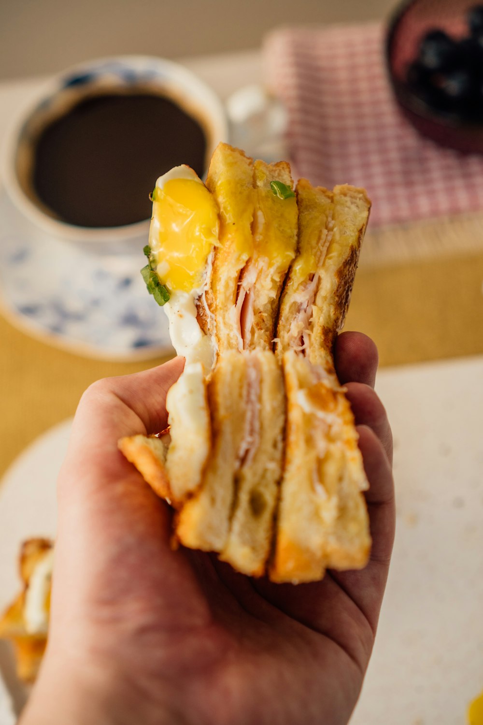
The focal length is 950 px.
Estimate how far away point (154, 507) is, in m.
0.27
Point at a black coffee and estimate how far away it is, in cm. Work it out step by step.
Pixel: (114, 157)
Edges: (35, 192), (195, 120)
Size in the image = √((195 - 35)² + (192 - 120)²) = 175 px
Actual size ≈ 7.7 cm
Distance = focal length × actual size / size in the image = 950 × 7.7 / 175 = 41.8 cm
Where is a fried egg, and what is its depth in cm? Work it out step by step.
Pixel: (184, 256)
Edges: (178, 166), (191, 362)
Size in the image = √((191 - 178)² + (362 - 166)²) = 196 px
Actual size ≈ 5.8 cm
Distance = focal length × actual size / size in the image = 950 × 5.8 / 196 = 28.1 cm
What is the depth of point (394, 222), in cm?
44.7
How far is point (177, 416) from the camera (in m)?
0.26
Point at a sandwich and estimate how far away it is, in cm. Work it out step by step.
Pixel: (263, 375)
Edges: (260, 162), (271, 578)
Size in the image = √((271 - 260)² + (578 - 162)²) = 416 px
Actual size ≈ 11.4 cm
Distance = focal length × actual size / size in the image = 950 × 11.4 / 416 = 26.0 cm
